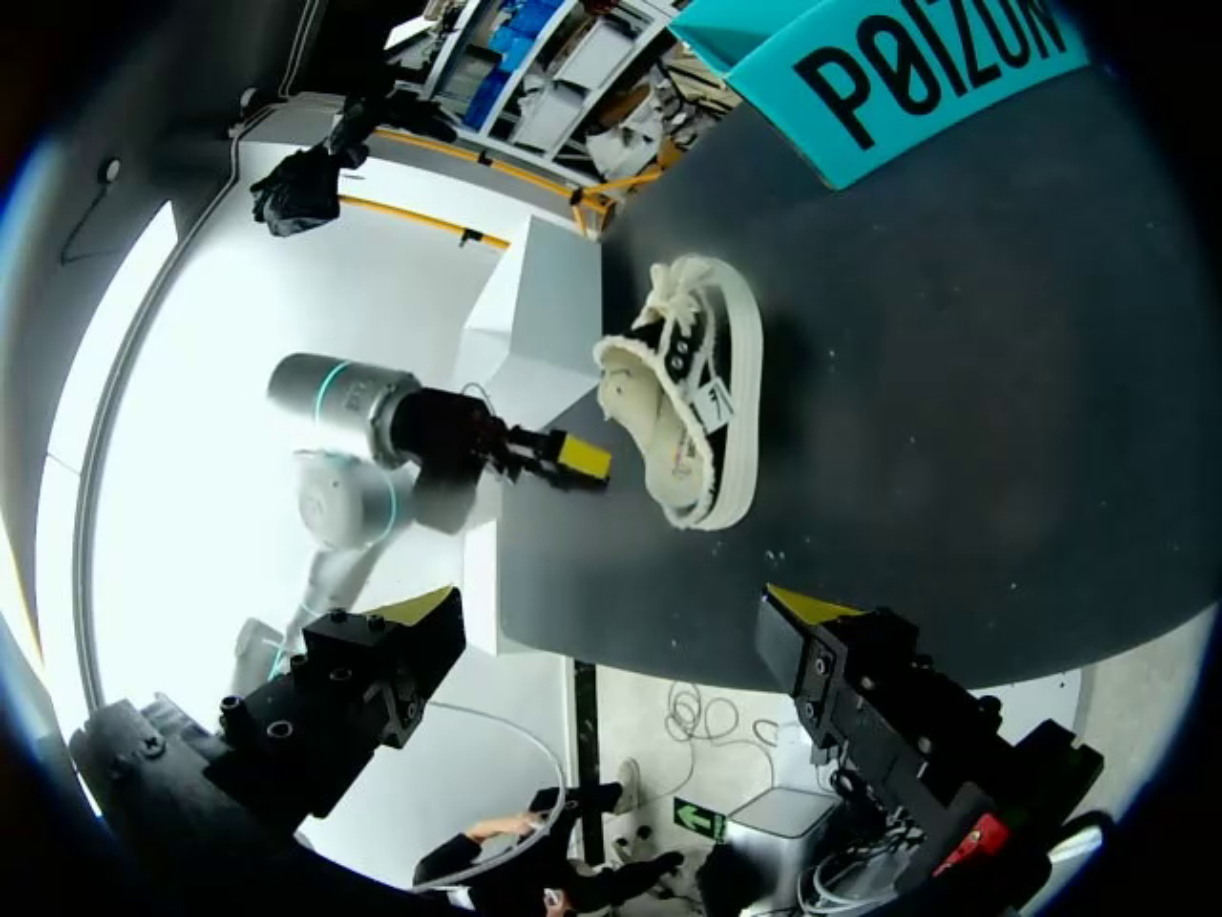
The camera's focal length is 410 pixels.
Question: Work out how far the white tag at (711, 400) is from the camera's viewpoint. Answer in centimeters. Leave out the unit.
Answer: 30.2

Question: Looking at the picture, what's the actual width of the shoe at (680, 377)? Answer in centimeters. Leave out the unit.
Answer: 13.9

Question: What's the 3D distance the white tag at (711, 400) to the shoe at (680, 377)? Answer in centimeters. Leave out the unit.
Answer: 3.0

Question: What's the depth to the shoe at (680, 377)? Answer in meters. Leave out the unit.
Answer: 0.299

